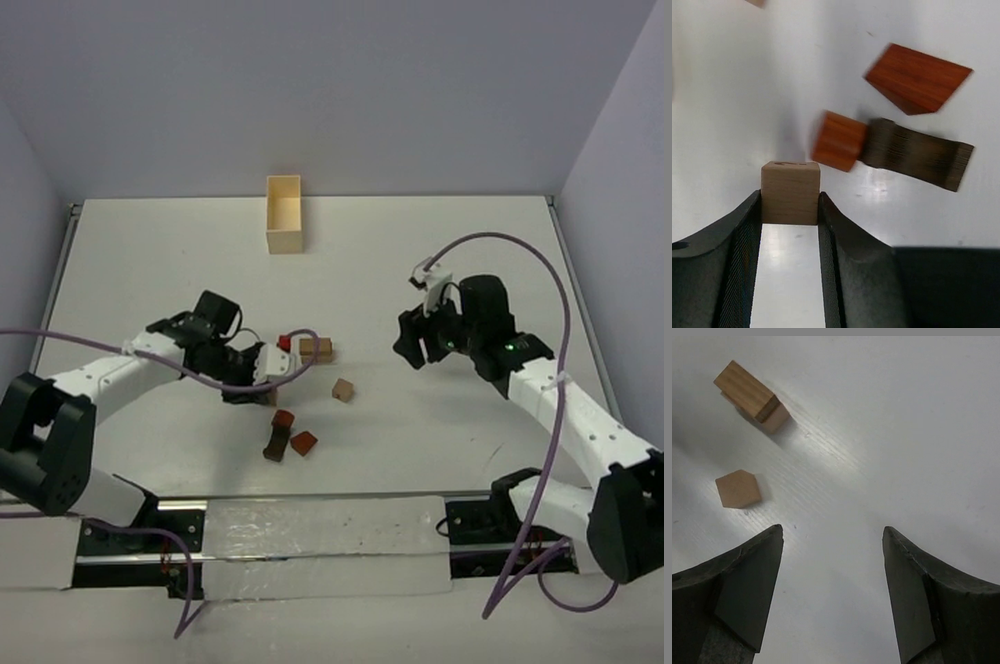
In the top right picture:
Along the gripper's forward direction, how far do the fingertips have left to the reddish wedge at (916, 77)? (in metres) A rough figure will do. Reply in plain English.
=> Looking down the gripper's axis, the fingertips are behind the reddish wedge at (916, 77) by 0.06 m.
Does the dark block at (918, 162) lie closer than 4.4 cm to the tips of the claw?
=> Nope.
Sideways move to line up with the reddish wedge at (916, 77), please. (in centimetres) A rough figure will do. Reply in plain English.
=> The lateral offset of the reddish wedge at (916, 77) from the gripper fingertips is 7 cm right.
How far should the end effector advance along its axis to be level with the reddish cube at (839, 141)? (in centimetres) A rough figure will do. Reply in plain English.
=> For the fingertips to be even with the reddish cube at (839, 141), the arm must advance 4 cm.
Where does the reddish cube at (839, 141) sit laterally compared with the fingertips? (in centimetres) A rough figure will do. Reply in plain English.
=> The lateral offset of the reddish cube at (839, 141) from the gripper fingertips is 3 cm right.
